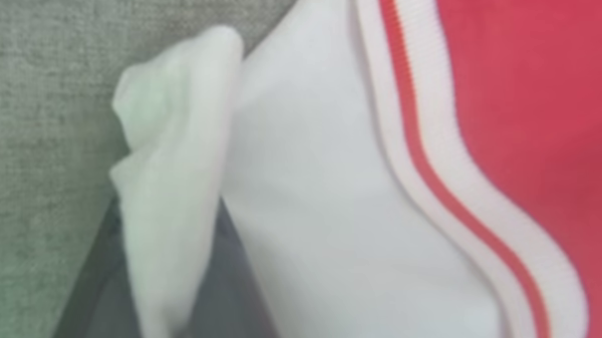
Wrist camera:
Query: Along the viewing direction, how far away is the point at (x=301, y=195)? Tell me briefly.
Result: I'd say 9.8 cm.
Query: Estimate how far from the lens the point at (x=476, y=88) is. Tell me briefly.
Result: 11.2 cm or so.
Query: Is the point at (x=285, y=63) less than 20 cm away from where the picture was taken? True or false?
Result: True
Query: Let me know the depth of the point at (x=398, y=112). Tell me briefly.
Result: Maybe 10.4 cm.
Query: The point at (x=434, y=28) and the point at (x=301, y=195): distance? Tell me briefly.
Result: 4.3 cm or so.
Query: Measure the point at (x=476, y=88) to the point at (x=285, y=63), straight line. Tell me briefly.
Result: Best guess: 4.3 cm.
